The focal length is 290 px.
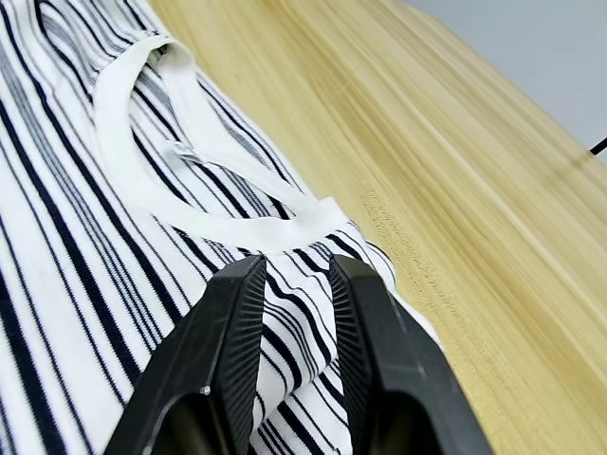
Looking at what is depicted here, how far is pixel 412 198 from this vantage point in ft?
0.70

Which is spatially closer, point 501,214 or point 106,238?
point 106,238

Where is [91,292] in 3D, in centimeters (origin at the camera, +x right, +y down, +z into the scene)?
(-7.4, 1.7, 10.0)

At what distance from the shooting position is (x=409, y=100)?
12.73 inches

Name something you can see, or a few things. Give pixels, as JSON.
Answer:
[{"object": "white collar", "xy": [122, 141]}]

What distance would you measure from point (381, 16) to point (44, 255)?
625mm

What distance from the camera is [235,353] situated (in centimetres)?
6.3

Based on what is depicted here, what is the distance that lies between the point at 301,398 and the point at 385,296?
0.07m

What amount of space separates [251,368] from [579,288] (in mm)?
283

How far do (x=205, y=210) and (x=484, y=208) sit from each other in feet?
0.75

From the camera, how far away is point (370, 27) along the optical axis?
1.451 ft

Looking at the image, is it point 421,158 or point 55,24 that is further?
point 421,158

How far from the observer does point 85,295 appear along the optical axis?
99 millimetres

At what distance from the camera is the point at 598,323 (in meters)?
0.21

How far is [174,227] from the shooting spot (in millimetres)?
129

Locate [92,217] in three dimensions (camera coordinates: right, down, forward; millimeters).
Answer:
(-84, -11, 116)

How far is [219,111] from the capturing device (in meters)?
0.18

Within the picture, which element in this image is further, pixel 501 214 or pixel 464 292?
pixel 501 214
